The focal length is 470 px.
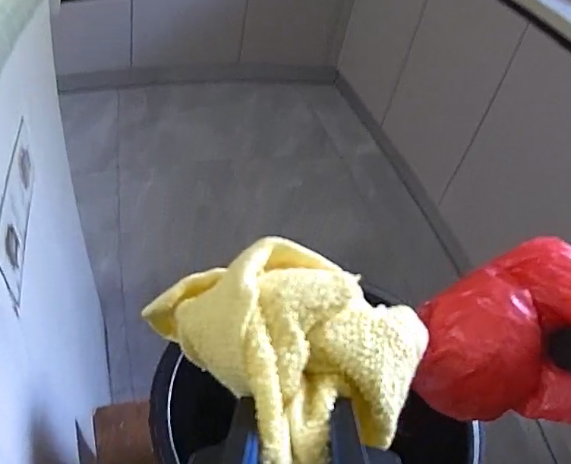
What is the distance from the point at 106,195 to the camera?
131.7cm

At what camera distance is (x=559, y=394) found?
15.5 centimetres

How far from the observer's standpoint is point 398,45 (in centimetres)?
149.1

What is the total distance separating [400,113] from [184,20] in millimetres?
859

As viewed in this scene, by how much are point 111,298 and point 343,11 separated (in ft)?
4.596

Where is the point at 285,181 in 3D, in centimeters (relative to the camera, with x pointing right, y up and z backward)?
(0.1, 16.3, -148.9)

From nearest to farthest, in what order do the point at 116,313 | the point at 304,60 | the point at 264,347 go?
the point at 264,347 < the point at 116,313 < the point at 304,60

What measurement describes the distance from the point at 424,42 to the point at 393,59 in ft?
0.600

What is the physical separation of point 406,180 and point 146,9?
111.9 cm

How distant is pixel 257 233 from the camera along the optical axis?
1307mm

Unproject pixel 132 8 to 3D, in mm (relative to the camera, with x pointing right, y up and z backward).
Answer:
(-548, 826, -1493)

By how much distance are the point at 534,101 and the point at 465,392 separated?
103.5cm

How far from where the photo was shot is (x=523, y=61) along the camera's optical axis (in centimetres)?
97.9

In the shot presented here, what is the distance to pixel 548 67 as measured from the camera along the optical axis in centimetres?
90.9

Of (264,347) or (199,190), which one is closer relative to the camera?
(264,347)

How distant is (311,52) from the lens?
184.5cm

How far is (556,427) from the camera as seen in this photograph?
961 mm

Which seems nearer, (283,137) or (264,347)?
(264,347)

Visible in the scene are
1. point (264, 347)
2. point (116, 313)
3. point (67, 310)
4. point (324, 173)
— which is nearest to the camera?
point (264, 347)

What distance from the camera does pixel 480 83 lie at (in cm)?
114.9

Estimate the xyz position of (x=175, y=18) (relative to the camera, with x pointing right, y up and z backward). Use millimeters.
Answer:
(-406, 805, -1577)

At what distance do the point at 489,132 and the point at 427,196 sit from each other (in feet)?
1.185

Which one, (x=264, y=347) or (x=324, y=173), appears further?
(x=324, y=173)
